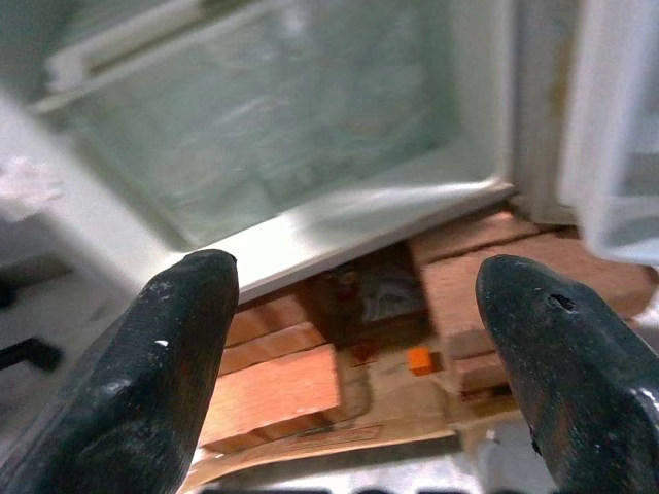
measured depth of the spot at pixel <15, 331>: 35 inches
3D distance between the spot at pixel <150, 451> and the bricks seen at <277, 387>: 20 inches
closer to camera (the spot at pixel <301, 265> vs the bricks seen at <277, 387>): the spot at pixel <301, 265>
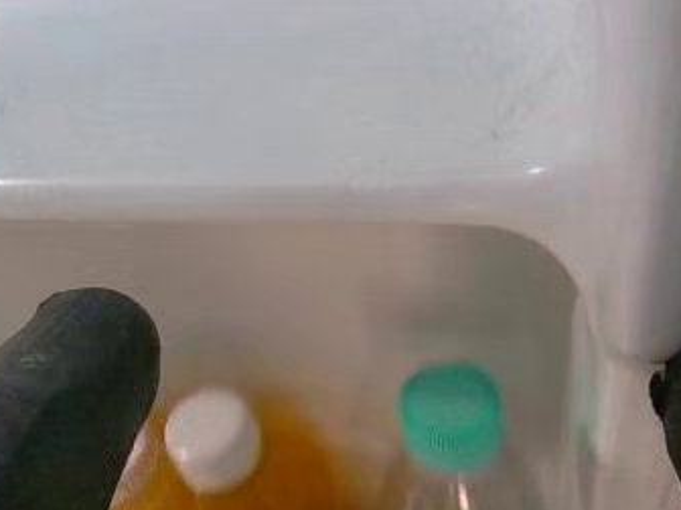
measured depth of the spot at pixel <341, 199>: 4 inches
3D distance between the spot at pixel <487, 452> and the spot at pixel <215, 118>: 5 inches
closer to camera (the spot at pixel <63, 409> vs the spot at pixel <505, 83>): the spot at pixel <63, 409>
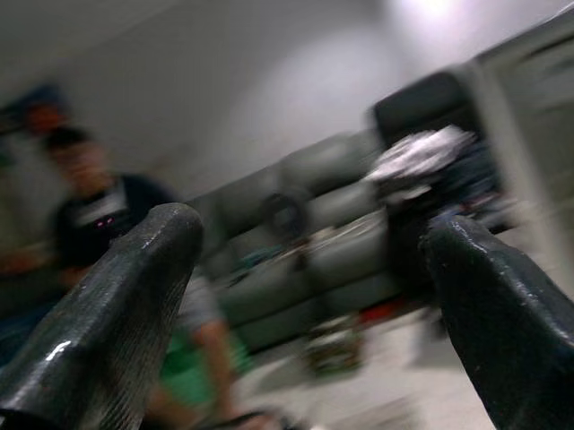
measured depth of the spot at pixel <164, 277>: 3 inches
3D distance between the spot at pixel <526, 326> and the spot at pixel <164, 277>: 3 inches
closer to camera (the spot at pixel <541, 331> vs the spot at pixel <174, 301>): the spot at pixel <541, 331>
